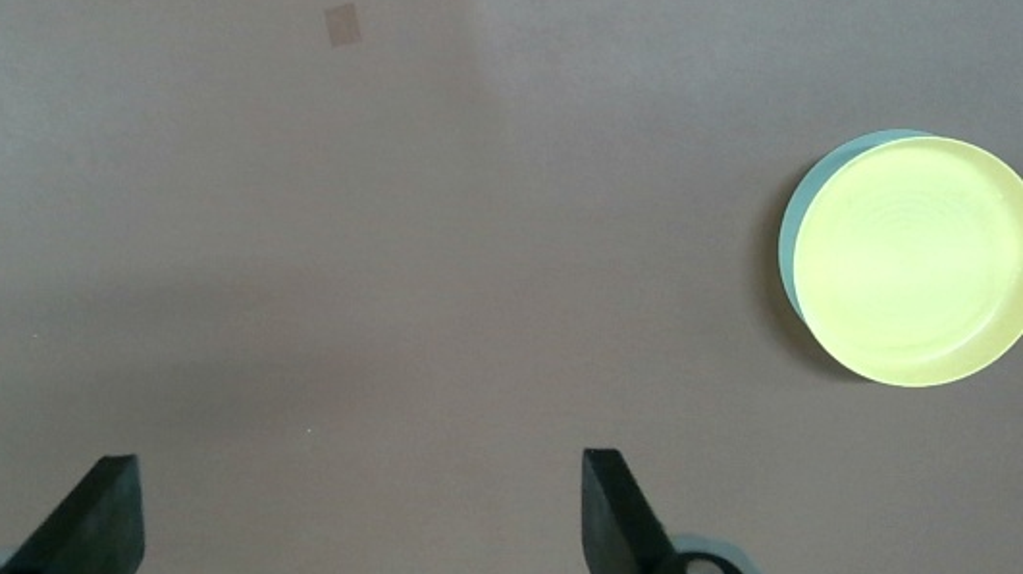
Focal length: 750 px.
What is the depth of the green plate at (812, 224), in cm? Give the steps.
Real span ≈ 19.4 cm
Opposite edges: (900, 131), (900, 386)
Span in the image = 386 - 131 = 255 px
Distance from the camera = focal length · real span / span in the image = 750 · 19.4 / 255 = 57.1 cm
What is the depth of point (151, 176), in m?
0.58
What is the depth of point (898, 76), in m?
0.57
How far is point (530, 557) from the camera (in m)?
0.59
